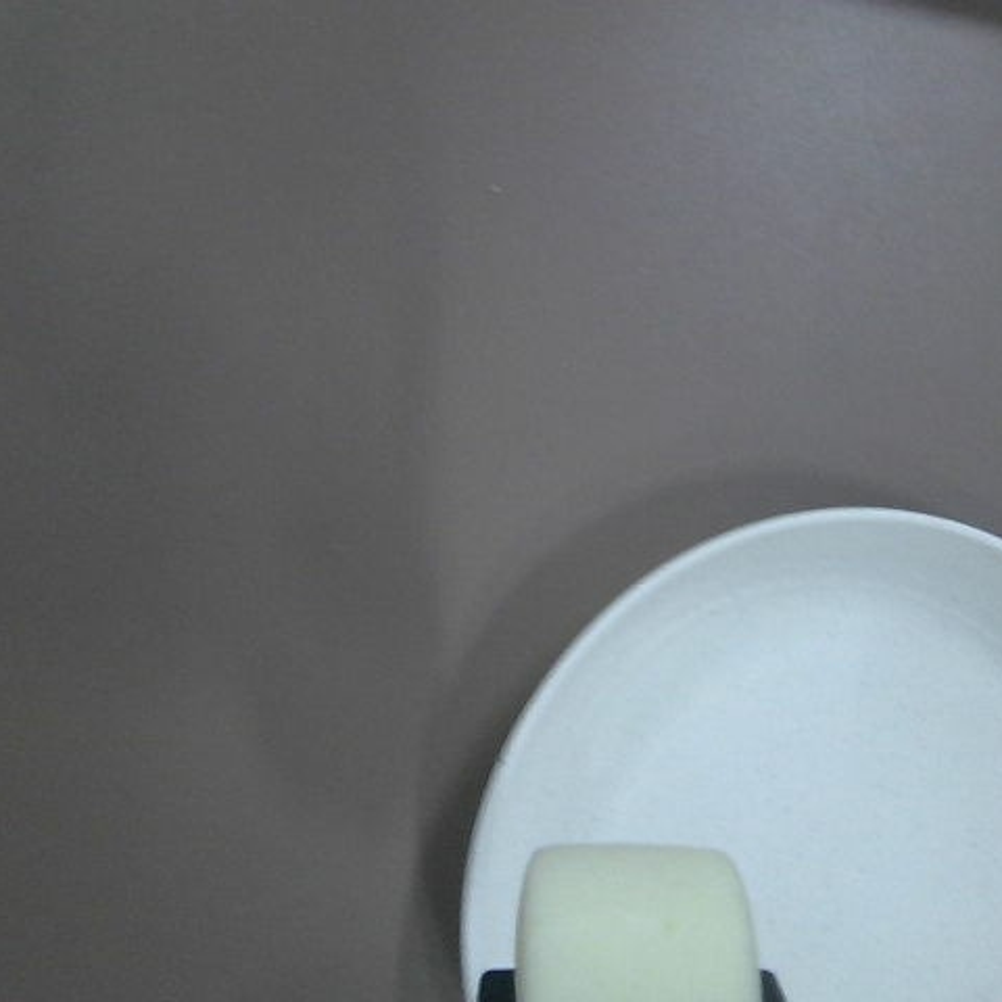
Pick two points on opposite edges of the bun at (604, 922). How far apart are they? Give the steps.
Actual span: about 3.3 cm
Opposite edges: (518, 922), (750, 922)
Span in the image = 750 - 518 = 232 px
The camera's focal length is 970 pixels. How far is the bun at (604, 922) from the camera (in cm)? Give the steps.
Depth = focal length * actual span / span in the image = 970 * 3.3 / 232 = 13.8 cm
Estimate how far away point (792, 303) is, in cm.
28.1
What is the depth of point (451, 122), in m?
0.274
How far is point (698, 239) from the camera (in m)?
0.279
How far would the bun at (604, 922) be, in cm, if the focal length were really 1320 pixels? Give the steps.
Depth = focal length * actual span / span in the image = 1320 * 3.3 / 232 = 18.8 cm
